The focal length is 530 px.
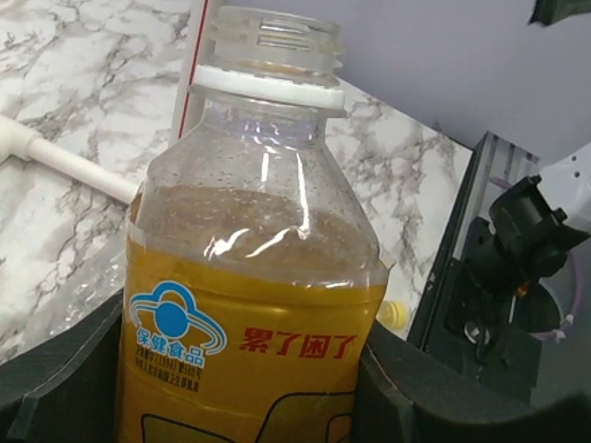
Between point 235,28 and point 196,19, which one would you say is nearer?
point 235,28

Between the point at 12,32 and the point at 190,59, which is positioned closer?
the point at 190,59

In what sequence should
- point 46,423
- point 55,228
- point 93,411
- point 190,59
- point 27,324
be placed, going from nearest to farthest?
point 46,423 < point 93,411 < point 190,59 < point 27,324 < point 55,228

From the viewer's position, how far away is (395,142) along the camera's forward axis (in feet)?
2.575

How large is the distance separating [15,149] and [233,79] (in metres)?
0.519

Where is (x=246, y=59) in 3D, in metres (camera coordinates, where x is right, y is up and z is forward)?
(-0.009, 0.030, 0.098)

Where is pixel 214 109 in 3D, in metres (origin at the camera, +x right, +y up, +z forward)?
(-0.015, 0.021, 0.099)

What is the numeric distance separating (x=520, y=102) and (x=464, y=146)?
103 millimetres

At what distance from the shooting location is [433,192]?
0.741 metres

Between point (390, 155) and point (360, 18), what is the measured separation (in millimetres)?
231

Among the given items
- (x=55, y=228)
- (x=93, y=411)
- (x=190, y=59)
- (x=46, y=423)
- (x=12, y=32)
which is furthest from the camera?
(x=12, y=32)

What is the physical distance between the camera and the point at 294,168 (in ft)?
0.324

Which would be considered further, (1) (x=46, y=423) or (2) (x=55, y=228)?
(2) (x=55, y=228)

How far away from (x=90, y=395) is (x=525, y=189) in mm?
546

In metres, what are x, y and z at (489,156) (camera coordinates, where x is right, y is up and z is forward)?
(0.299, 0.101, 0.837)

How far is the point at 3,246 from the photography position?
0.479 metres

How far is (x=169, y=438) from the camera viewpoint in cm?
9.6

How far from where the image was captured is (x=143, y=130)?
63.4cm

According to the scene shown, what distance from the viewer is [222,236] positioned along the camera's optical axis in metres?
0.090

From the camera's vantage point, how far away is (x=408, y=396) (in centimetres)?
7.5

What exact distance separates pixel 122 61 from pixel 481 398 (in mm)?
723

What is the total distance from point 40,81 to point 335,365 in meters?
0.654

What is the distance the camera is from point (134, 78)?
2.264 feet
